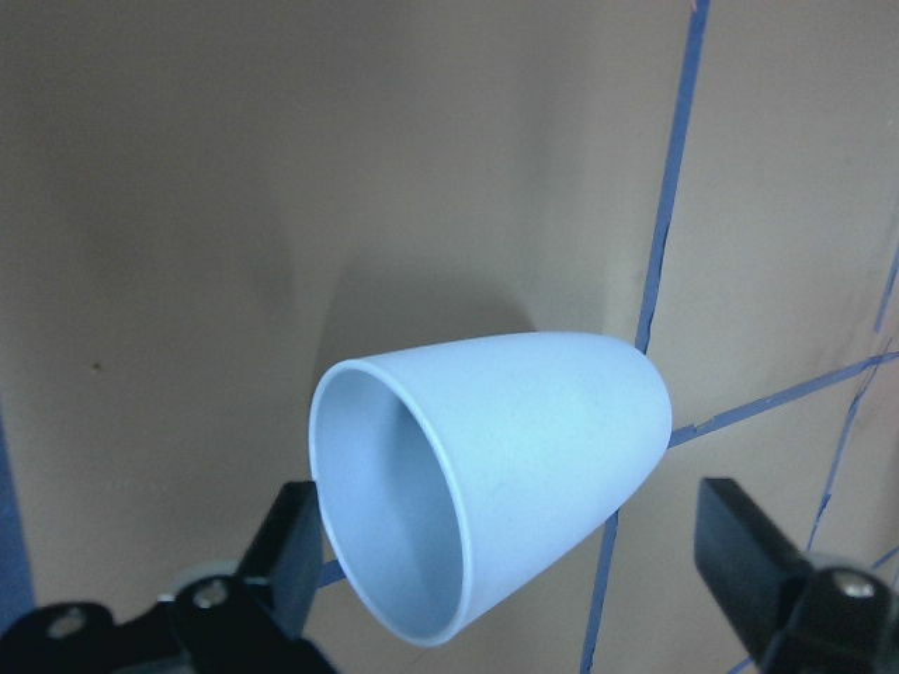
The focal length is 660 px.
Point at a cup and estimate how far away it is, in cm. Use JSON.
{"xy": [469, 459], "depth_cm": 15.7}
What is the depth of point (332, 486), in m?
0.200
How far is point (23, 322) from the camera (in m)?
0.157
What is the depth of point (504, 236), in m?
0.233
